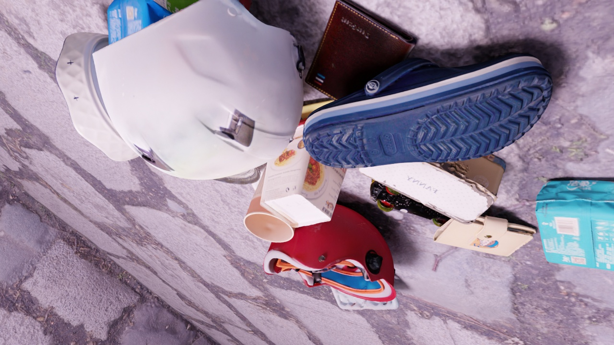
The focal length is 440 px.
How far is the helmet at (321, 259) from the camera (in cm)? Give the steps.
Opposite edges: (263, 262), (396, 293)
Real size across the view ≈ 24.4 cm
Size in the image = √((396 − 263)² + (293 − 262)²) = 137 px
Depth = focal length × real size ÷ size in the image = 440 × 24.4 ÷ 137 = 78.4 cm
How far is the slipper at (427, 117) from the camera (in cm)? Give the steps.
Opposite edges: (306, 120), (547, 104)
Real size across the view ≈ 26.0 cm
Size in the image = √((547 − 306)² + (120 − 104)²) = 242 px
Depth = focal length × real size ÷ size in the image = 440 × 26.0 ÷ 242 = 47.3 cm
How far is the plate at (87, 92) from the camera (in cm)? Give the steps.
Opposite edges: (79, 32), (112, 159)
Real size across the view ≈ 20.5 cm
Size in the image = √((112 − 79)² + (159 − 32)²) = 131 px
Depth = focal length × real size ÷ size in the image = 440 × 20.5 ÷ 131 = 68.9 cm
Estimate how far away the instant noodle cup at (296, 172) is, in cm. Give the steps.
Opposite edges: (341, 168), (293, 227)
Real size across the view ≈ 11.0 cm
Size in the image = √((341 − 293)² + (227 − 168)²) = 76 px
Depth = focal length × real size ÷ size in the image = 440 × 11.0 ÷ 76 = 63.7 cm
